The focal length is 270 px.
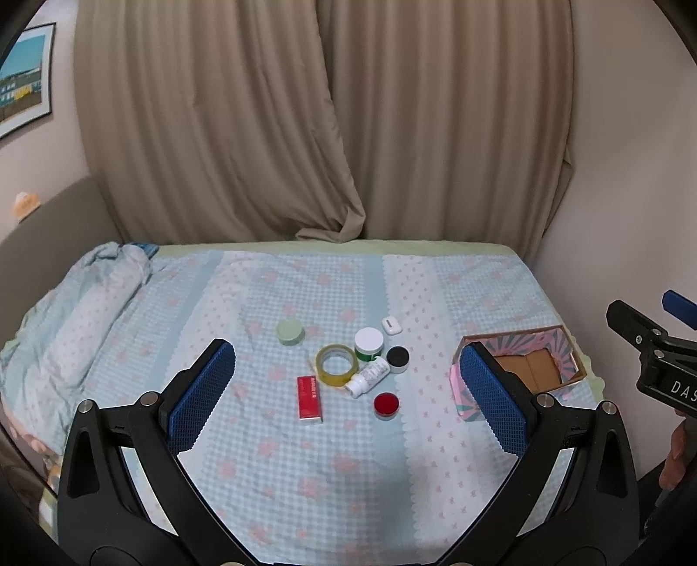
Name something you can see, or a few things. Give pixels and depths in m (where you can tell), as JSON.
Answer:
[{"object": "black-lidded jar", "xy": [397, 358], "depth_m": 0.654}, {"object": "tape roll", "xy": [336, 364], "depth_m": 0.685}, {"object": "pale green jar", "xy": [291, 332], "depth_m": 0.741}, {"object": "bunched quilt", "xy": [83, 314]}, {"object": "white-lidded green jar", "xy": [369, 343], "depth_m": 0.672}, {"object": "red-lidded jar", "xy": [387, 405], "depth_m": 0.547}]

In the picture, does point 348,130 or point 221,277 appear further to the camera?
point 221,277

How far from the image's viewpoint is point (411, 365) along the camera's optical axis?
672mm

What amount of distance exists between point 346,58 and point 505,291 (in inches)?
37.46

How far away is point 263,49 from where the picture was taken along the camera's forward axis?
563mm

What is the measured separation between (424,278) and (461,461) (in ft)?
2.086

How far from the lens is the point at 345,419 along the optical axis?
556 millimetres

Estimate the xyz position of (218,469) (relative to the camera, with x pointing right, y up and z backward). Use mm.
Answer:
(-286, -443, -423)

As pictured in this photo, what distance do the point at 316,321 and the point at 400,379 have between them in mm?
308

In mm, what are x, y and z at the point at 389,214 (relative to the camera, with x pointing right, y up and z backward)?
(163, 217, -1035)

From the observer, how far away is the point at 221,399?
0.578 metres

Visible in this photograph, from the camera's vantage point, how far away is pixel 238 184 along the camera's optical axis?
908 mm

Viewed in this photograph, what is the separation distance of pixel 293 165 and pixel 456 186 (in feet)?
2.005

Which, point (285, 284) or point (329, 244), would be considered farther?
point (329, 244)

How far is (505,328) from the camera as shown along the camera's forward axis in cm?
73.5

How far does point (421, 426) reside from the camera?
0.533 m

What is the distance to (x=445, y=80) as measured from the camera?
25.80 inches

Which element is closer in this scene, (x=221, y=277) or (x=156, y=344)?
(x=156, y=344)
